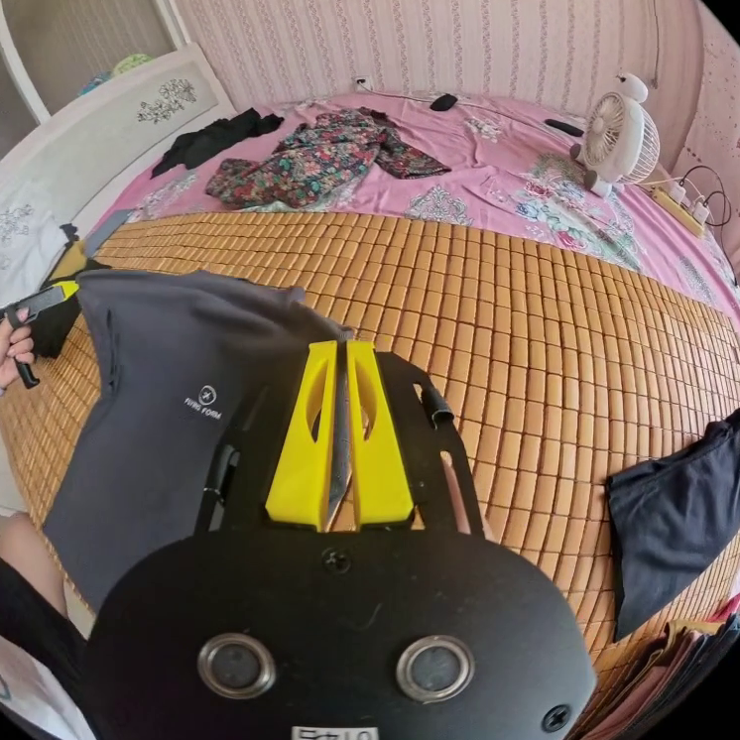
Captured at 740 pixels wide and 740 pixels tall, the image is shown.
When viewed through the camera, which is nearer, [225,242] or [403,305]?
[403,305]

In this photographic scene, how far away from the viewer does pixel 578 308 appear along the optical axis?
32.9 cm

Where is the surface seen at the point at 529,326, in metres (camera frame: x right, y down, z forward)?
(0.205, -0.050, 0.327)

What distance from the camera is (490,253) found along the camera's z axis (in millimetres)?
382

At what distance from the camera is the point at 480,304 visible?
34.6cm

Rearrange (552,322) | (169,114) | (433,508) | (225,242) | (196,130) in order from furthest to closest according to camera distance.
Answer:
1. (196,130)
2. (169,114)
3. (225,242)
4. (552,322)
5. (433,508)

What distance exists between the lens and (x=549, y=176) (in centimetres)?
47.6

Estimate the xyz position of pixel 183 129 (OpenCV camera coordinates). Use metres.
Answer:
(-0.897, -1.169, 0.840)

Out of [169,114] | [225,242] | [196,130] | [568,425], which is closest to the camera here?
[568,425]

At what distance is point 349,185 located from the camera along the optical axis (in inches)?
19.52

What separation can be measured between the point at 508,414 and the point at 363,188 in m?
0.478

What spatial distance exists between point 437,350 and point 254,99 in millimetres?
1741

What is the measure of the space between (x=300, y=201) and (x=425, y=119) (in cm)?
57.5

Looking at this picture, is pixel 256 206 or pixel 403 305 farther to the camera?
pixel 256 206

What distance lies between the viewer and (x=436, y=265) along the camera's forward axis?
38.0 centimetres

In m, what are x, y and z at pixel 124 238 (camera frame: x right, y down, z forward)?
(-0.737, -0.382, 0.573)

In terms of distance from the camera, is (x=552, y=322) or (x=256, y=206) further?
(x=256, y=206)

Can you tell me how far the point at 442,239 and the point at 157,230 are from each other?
0.715m

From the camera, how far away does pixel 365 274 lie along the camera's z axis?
38.5 cm

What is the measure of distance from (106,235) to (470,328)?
3.691 ft

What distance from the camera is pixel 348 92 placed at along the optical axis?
0.913 meters

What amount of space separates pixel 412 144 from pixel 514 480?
743 mm

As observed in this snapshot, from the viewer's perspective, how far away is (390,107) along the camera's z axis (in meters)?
0.735
